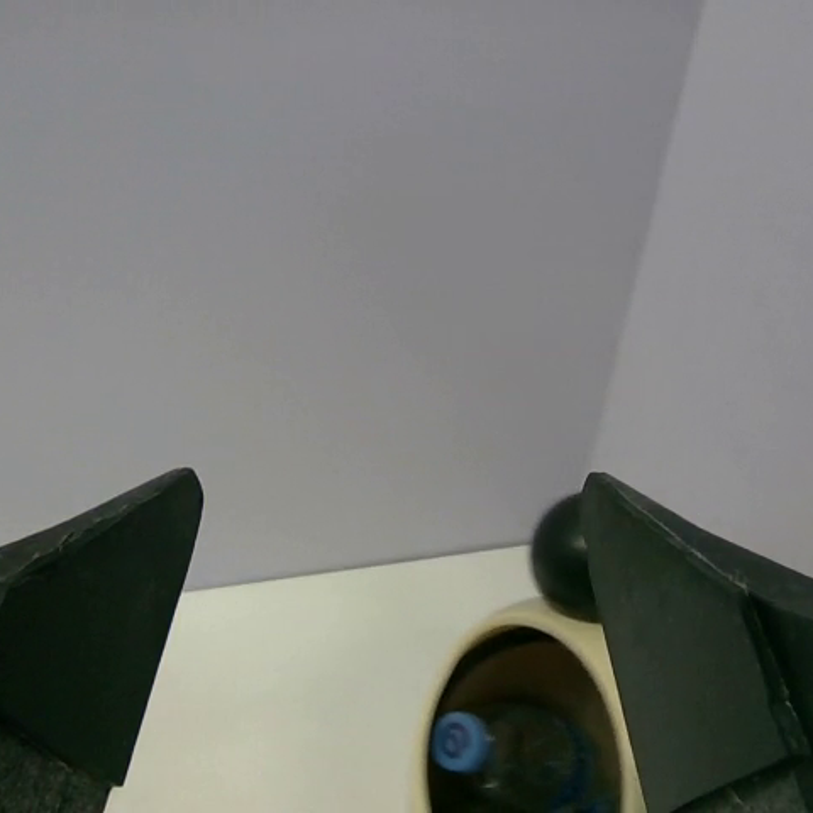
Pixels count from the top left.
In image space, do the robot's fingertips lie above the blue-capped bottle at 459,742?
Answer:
Yes
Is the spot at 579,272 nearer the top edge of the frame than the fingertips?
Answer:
Yes
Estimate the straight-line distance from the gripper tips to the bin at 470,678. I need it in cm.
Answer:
~31.2 centimetres
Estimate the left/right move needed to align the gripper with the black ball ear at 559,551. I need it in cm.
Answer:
Right by 8.5 centimetres
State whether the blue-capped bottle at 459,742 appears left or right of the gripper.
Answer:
Right
